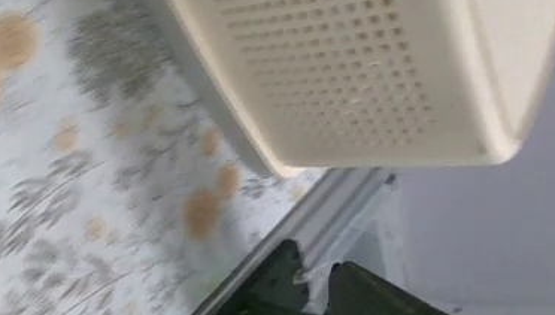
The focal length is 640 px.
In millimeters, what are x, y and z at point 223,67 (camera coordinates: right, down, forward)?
(-40, -63, 462)

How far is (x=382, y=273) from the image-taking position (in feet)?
2.521

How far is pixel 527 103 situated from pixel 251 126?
0.619 ft

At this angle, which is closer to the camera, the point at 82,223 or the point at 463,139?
the point at 82,223

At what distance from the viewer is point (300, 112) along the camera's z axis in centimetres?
47.0

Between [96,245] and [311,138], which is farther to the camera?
[311,138]

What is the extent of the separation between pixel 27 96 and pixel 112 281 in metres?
0.138

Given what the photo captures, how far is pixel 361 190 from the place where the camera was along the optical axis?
714 millimetres

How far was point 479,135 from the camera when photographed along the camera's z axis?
432 mm

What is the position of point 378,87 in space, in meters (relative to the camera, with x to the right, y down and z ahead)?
(0.061, -0.044, 0.427)

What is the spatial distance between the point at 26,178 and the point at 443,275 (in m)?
0.585

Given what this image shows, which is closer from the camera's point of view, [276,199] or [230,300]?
[230,300]

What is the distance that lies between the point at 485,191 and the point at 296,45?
0.390 m

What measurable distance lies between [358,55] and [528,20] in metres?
0.133

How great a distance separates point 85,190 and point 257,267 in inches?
8.03

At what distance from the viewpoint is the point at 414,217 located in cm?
79.0

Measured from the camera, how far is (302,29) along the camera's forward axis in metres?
0.410

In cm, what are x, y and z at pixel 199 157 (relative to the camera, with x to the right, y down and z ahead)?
(-6.1, 0.0, 48.9)

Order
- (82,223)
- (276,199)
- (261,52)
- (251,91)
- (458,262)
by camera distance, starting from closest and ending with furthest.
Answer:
(82,223), (261,52), (251,91), (276,199), (458,262)

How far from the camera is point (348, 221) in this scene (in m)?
0.690

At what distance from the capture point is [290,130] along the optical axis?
1.611 ft

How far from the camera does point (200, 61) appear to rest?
45.7 centimetres

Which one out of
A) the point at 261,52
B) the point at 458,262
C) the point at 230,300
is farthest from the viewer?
the point at 458,262
